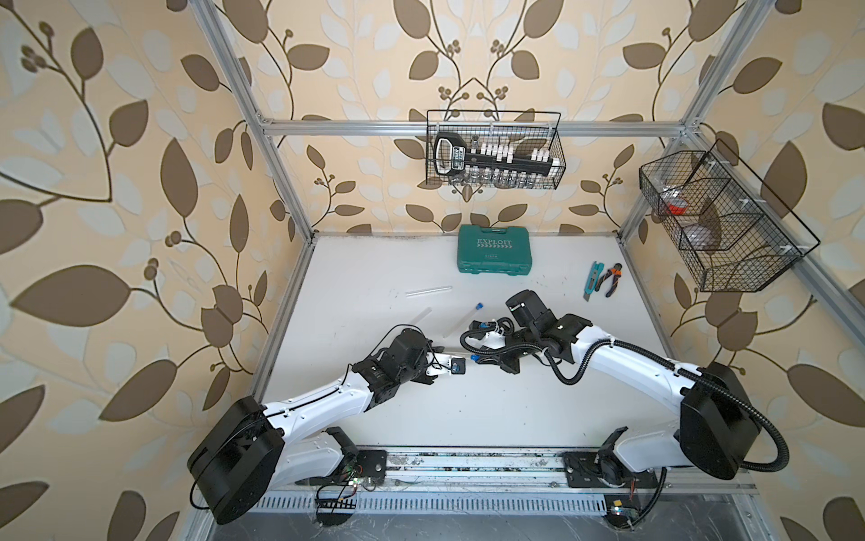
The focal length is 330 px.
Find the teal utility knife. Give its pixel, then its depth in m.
(595, 270), 1.112 m
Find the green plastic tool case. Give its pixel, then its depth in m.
(512, 255), 1.110 m
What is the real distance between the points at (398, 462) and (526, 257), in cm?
69.8
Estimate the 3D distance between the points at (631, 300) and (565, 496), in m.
0.61
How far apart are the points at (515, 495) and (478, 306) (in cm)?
48.6
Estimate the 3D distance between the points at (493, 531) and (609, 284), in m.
0.76
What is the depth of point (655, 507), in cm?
70.7
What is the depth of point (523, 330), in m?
0.70
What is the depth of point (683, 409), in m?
0.43
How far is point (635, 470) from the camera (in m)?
0.62
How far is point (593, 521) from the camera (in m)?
0.69
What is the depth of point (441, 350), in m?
0.85
